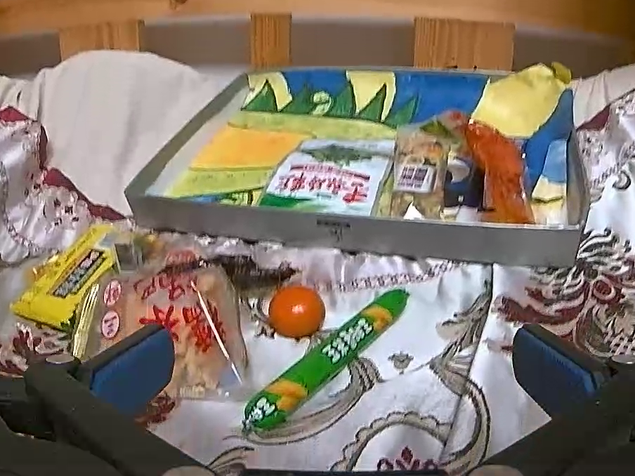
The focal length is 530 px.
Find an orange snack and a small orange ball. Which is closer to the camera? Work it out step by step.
Orange snack: at (499, 168), depth ≈ 35.3 cm
Small orange ball: at (297, 312), depth ≈ 30.5 cm
Comparison: 30.5 < 35.3
Answer: small orange ball
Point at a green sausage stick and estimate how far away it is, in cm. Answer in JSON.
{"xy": [331, 357], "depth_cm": 26.6}
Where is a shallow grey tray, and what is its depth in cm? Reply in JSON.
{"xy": [359, 234], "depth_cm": 35.9}
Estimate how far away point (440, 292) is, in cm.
33.2
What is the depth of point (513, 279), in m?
0.316
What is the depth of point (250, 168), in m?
0.481
